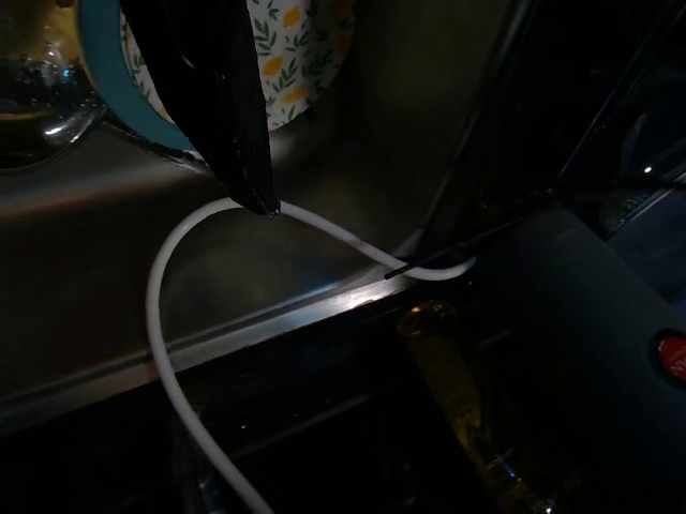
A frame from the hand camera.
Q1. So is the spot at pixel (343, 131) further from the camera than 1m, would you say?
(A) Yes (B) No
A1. B

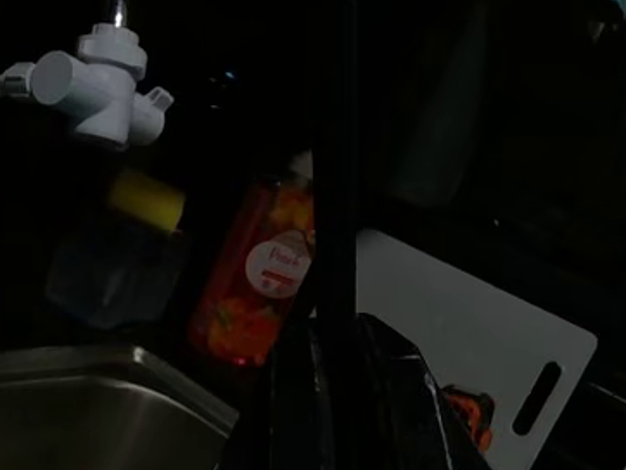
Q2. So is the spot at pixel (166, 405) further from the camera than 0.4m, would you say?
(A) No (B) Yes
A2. B

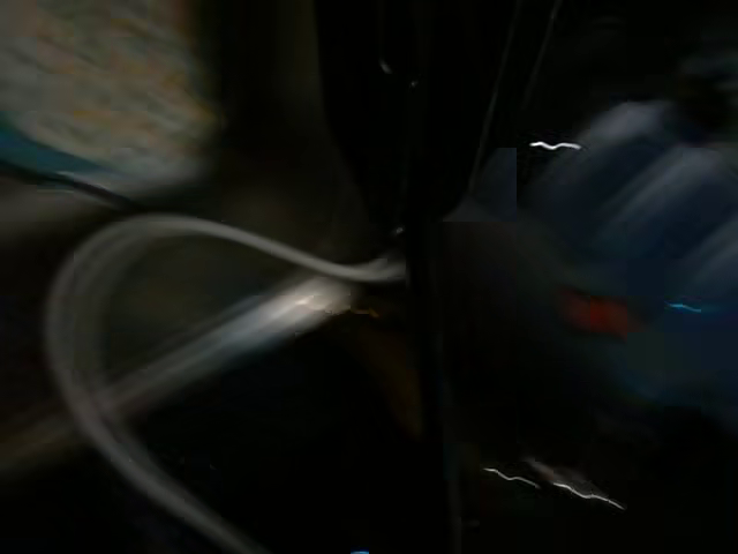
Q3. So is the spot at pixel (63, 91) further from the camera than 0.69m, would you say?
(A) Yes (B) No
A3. B

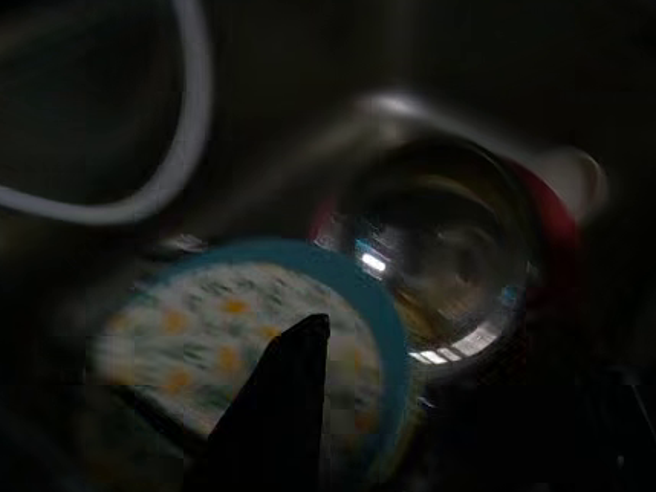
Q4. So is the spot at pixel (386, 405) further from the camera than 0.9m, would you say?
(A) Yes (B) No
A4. B

